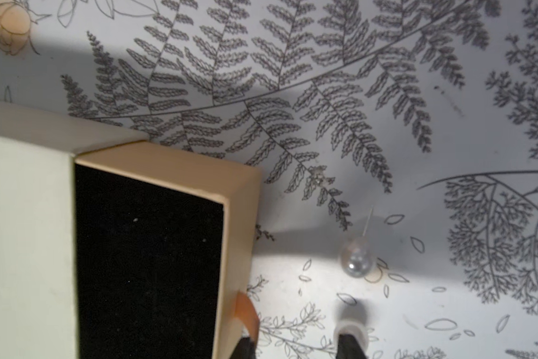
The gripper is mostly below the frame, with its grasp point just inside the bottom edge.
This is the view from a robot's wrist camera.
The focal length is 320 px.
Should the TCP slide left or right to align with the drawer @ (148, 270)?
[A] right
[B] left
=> B
